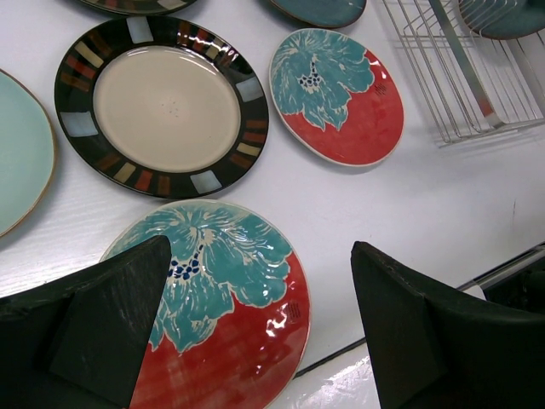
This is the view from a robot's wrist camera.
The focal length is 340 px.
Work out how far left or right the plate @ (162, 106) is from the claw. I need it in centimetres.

Something like 11.9 centimetres to the left.

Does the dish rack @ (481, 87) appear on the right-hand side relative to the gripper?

yes

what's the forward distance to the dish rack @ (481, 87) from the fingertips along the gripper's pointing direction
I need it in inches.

Something like 12.7 inches.

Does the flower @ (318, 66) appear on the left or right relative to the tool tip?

Pretty sure it's right.

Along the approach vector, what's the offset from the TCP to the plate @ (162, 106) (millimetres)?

241 millimetres forward.

